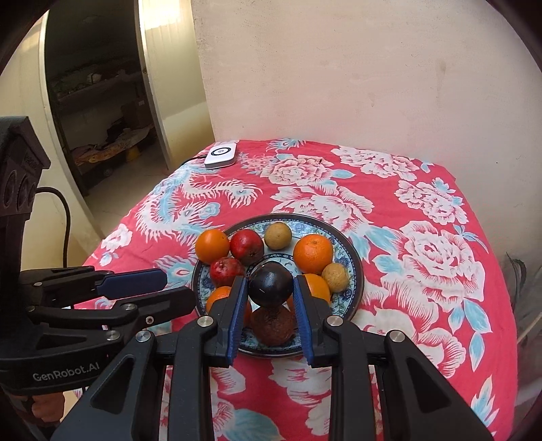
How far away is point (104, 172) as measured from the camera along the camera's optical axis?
204.4 cm

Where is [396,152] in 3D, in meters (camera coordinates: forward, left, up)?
(0.363, -0.263, 0.159)

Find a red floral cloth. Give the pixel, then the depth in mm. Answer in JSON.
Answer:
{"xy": [423, 244], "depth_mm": 190}

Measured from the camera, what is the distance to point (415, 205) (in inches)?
9.59

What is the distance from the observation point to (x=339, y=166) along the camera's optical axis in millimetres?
338

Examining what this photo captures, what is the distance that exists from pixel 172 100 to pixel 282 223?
156.1 centimetres

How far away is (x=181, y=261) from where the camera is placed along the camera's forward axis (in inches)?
8.32

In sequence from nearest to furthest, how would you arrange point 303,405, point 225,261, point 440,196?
point 303,405
point 225,261
point 440,196

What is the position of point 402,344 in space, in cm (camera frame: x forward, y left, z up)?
(5.8, -4.9, -4.4)

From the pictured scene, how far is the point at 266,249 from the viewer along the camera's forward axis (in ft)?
0.68

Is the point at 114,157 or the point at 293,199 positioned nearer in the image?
the point at 293,199

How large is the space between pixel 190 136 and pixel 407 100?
62.71 inches

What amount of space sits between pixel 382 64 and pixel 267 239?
0.38m

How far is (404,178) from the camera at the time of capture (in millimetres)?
297

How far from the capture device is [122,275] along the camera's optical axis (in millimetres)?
120

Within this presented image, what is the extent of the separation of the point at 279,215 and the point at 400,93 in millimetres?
345

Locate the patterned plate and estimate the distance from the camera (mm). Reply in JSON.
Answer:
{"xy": [352, 271], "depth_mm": 168}

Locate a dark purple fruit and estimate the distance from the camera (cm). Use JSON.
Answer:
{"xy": [271, 284], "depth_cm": 11.5}

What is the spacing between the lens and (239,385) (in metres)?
0.12

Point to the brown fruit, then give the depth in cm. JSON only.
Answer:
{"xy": [273, 326], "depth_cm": 12.2}

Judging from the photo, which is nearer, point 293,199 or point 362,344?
point 362,344
